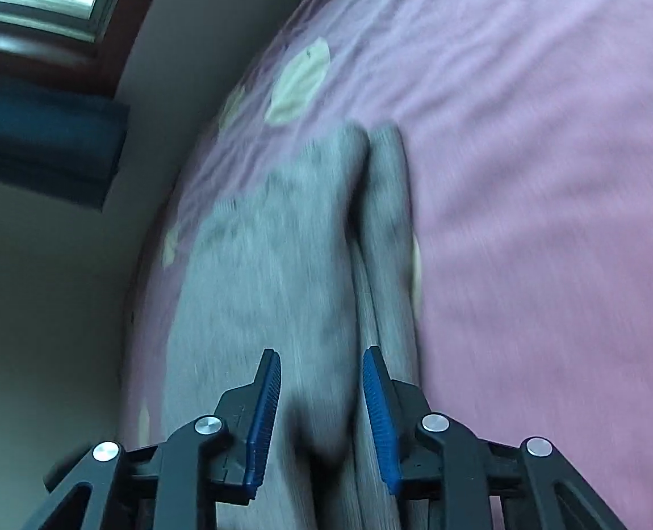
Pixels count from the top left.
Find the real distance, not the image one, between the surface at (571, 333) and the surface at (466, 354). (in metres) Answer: 0.043
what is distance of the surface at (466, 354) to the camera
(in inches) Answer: 4.9
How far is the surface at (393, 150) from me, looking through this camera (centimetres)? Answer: 18.0
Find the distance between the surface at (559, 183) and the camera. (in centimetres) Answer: 10.9
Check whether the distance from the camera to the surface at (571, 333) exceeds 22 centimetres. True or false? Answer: False
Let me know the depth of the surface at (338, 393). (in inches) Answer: 5.2
